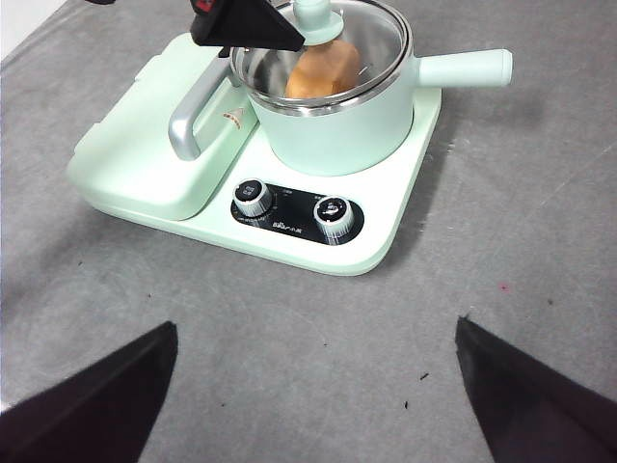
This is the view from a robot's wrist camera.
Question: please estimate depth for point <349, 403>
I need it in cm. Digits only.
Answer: 35.9

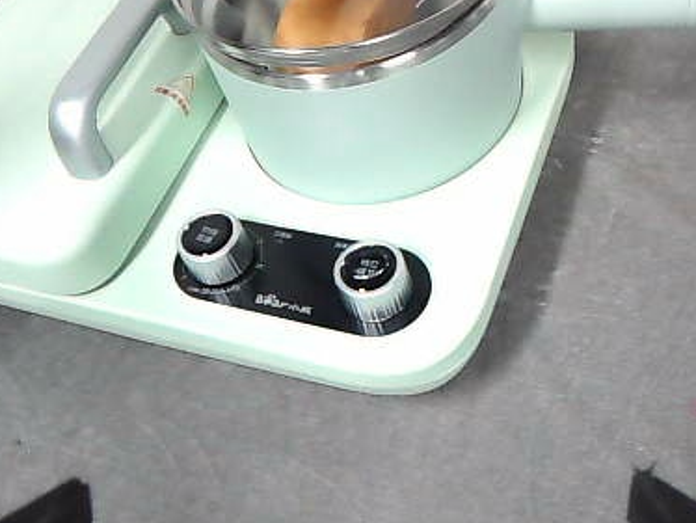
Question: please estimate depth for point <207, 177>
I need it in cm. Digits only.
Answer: 46.3

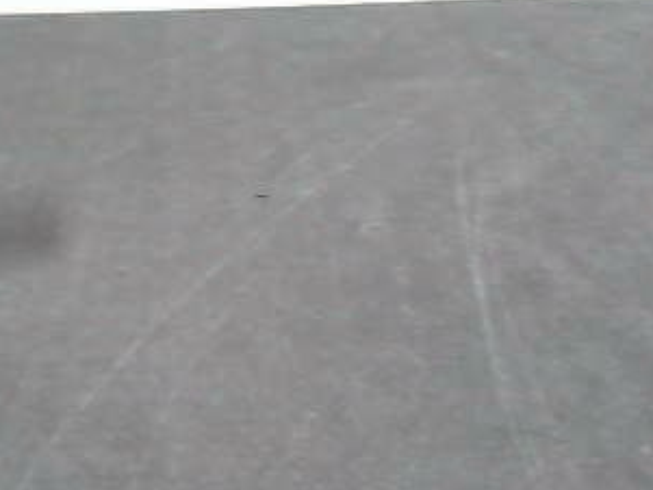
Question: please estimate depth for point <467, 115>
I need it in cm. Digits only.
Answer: 56.4

